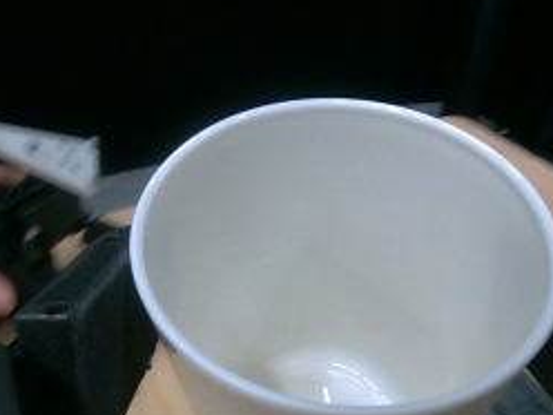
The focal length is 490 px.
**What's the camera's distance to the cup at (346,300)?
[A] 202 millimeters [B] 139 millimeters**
[B]

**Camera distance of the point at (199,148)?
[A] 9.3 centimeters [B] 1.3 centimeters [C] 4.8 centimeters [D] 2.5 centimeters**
[A]

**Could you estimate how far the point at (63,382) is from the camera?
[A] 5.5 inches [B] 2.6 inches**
[B]

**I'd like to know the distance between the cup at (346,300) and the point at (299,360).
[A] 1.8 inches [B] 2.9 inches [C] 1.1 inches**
[C]

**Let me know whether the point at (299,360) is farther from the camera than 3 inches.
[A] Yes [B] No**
[A]

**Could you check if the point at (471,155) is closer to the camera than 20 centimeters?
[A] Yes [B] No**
[A]

